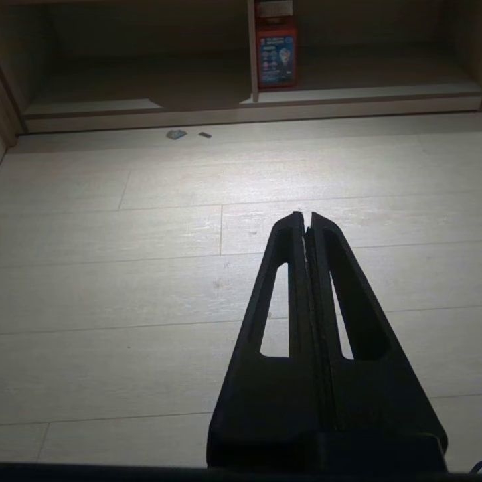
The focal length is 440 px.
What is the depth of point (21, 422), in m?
0.778
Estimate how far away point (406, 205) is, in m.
1.178
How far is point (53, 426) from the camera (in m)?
0.771
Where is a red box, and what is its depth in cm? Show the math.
Location: (276, 29)
Opposite edges: (257, 53), (296, 51)
Size in the image = sqrt((296 - 257)**2 + (53 - 51)**2) = 39 px
Real size ~ 13.1 cm
Distance = focal length * real size / size in the image = 440 * 13.1 / 39 = 147.8 cm
